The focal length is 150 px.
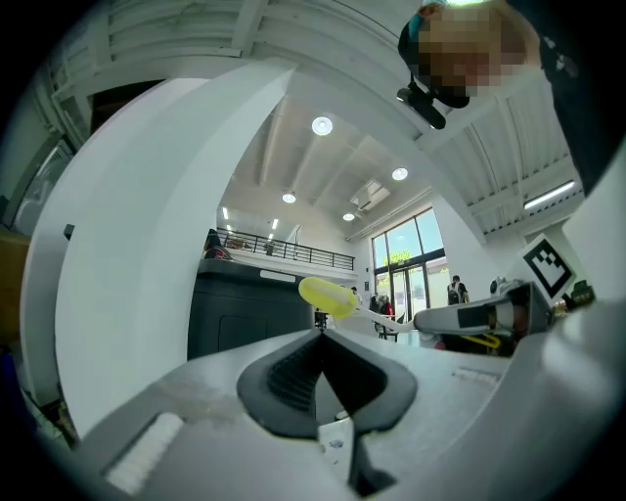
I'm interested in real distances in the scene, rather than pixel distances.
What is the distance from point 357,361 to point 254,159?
6.032 m

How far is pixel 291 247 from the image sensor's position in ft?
20.397

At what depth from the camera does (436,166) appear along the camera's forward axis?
125.5 cm

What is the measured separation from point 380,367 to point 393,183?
6.232 metres

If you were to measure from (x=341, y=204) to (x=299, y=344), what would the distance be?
6.718 m

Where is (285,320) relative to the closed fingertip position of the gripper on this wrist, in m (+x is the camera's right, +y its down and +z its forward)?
(-0.130, 0.186, 0.410)

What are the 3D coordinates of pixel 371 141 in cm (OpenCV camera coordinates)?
(159.6, -344.5, 362.4)

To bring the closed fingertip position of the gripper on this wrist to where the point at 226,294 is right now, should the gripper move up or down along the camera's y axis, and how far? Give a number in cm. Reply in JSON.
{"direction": "down", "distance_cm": 6.7}

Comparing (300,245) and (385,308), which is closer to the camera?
(385,308)

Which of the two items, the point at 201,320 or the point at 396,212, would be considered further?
the point at 396,212

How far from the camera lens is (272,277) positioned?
46.3cm

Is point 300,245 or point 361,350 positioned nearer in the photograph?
point 361,350

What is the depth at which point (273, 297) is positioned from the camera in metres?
0.514

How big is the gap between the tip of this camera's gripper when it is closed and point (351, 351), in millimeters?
36

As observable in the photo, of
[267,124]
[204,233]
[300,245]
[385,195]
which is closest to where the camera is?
[204,233]

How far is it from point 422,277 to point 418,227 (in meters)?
1.842

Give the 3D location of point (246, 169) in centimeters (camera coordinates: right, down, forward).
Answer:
(-266.8, -327.3, 479.9)

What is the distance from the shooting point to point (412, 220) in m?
5.100

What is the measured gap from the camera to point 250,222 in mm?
5608

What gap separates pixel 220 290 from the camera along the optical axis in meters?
0.413

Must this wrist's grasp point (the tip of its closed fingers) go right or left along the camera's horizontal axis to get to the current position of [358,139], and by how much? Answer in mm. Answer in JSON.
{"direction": "right", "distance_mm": 1209}

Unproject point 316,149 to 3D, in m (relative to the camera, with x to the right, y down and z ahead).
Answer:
(-0.043, -3.465, 4.159)

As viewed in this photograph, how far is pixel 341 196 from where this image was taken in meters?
5.823

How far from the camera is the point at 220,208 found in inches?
199.14

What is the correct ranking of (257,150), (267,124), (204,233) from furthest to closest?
(257,150) → (267,124) → (204,233)

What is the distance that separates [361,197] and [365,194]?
0.226m

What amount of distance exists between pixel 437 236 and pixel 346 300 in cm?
563.3
